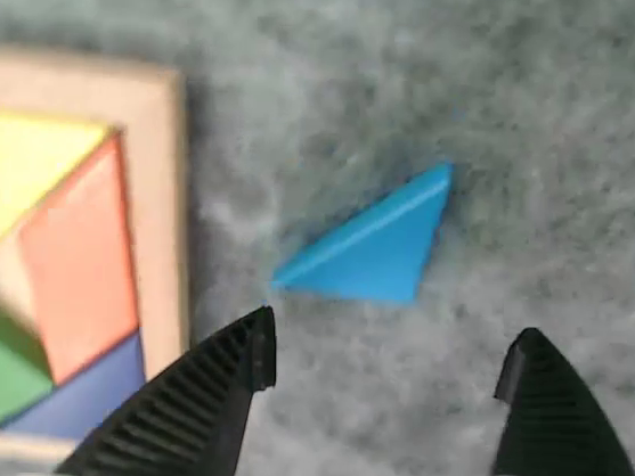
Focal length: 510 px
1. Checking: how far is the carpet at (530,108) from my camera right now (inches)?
Around 4.2 in
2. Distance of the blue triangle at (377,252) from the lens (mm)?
Around 117 mm
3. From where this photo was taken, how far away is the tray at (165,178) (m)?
Around 0.108 m
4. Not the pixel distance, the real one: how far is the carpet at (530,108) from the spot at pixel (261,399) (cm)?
Around 10.9 cm
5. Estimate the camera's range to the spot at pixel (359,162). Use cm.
Around 11.4 cm
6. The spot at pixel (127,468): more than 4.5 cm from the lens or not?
Yes
